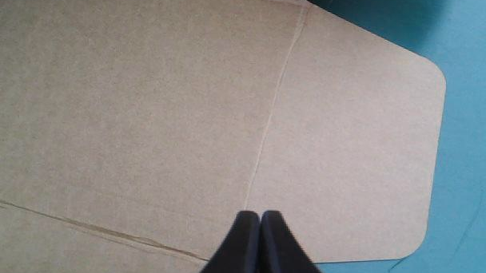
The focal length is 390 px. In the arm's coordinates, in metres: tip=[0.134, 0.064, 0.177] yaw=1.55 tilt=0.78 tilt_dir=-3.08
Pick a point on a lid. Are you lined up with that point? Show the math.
Lid: pixel (161, 98)
Going straight down, the gripper lands at: (270, 269)
Gap right in the picture ≈ -0.073 m
Gap up in the picture ≈ 0.107 m
Picture right, in the arm's axes = (cos(yaw), sin(yaw)) = (cos(1.55), sin(1.55)) = (0.021, 1.000)
Picture up, in the arm's axes = (-sin(yaw), cos(yaw)) = (-1.000, 0.021)
Move = gap right × picture right + gap up × picture up = -0.073 × (0.021, 1.000) + 0.107 × (-1.000, 0.021) = (-0.109, -0.071) m
New position = tip + move = (0.134, 0.064) + (-0.109, -0.071) = (0.025, -0.007) m
Length of the move = √((-0.109)² + (-0.071)²) = 0.130 m
Lined up (within 0.02 m)? 0.130 ≥ 0.02, so no
